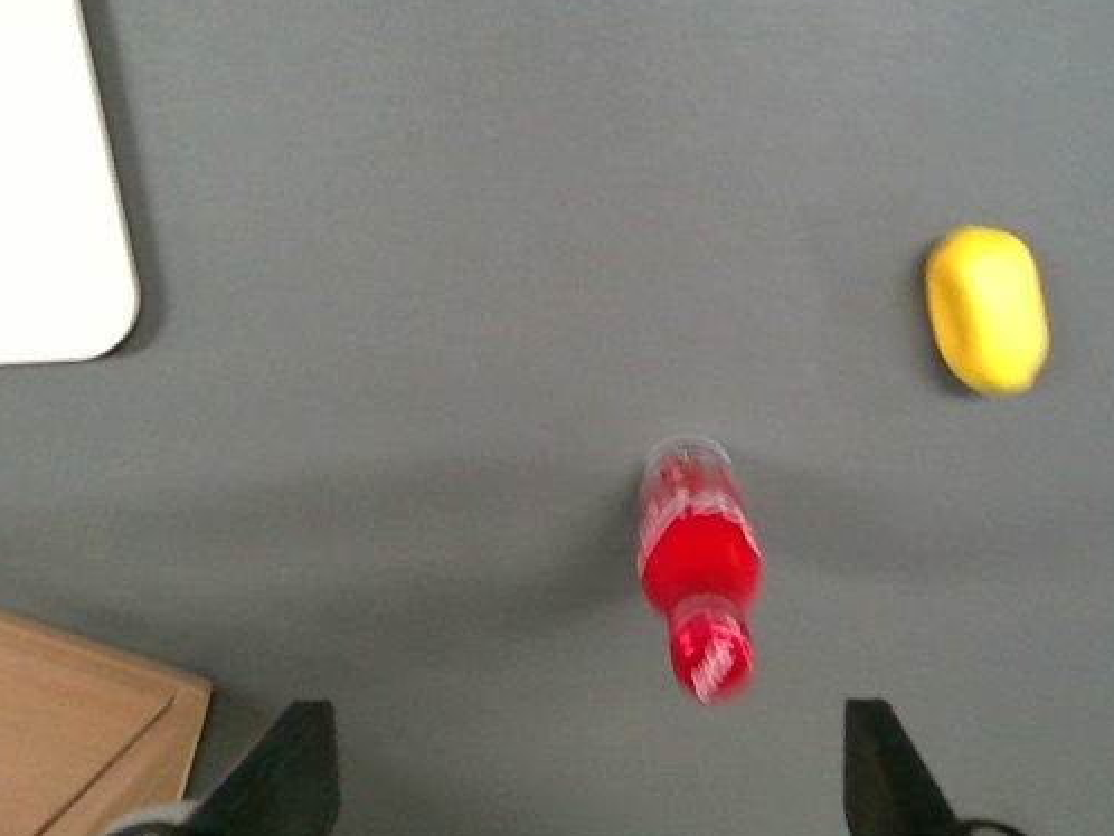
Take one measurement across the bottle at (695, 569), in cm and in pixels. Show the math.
Actual size ≈ 4.7 cm
Edge pixels: (642, 587), (757, 549)
Apparent size = √((757 - 642)² + (587 - 549)²) = 121 px
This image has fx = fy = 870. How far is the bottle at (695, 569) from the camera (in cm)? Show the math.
Distance = focal length × actual size / apparent size = 870 × 4.7 / 121 = 33.8 cm
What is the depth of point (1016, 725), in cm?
50.0
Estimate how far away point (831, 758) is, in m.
0.50
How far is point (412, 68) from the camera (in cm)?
40.9
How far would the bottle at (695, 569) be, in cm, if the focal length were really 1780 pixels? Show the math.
Distance = focal length × actual size / apparent size = 1780 × 4.7 / 121 = 69.1 cm
